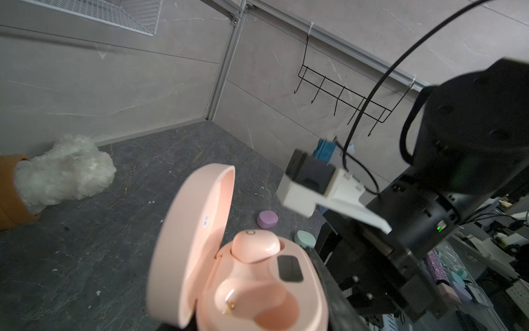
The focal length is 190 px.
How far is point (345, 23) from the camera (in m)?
0.618
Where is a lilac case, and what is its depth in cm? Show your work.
Location: (267, 219)
Endpoints: (260, 212), (274, 226)
Size in pixels = sqrt((274 - 260)^2 + (226 - 212)^2) = 20 px
Physical size: about 5.2 cm
Distance from the camera = focal length * physical size / size in pixels = 190 * 5.2 / 20 = 49.4 cm
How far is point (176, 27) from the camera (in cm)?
53.3
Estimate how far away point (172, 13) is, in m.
0.504
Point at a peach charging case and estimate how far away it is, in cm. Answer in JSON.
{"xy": [258, 286], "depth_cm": 6.3}
